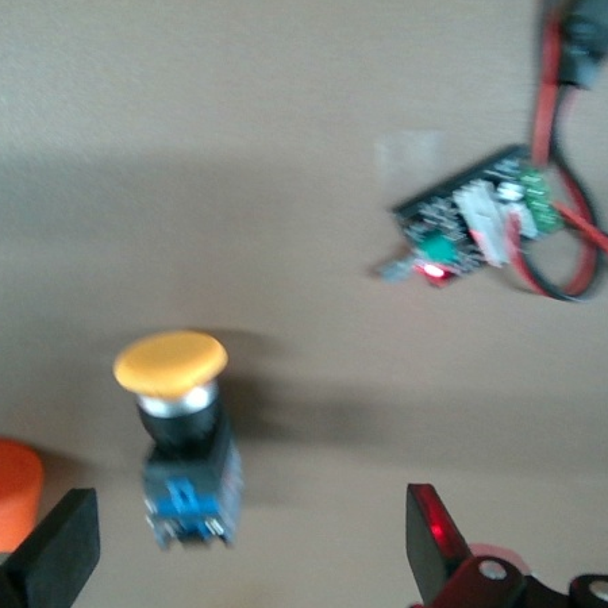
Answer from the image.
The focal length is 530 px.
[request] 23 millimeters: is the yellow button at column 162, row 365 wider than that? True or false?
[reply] true
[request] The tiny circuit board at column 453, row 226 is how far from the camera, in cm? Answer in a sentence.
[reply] Looking through the camera, the tiny circuit board at column 453, row 226 is about 18.7 centimeters away.
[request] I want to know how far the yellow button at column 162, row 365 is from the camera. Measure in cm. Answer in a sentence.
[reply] Looking through the camera, the yellow button at column 162, row 365 is about 18.6 centimeters away.
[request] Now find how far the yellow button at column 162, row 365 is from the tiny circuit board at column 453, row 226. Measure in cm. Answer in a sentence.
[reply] The distance from the tiny circuit board at column 453, row 226 to the yellow button at column 162, row 365 is 11.5 centimeters.
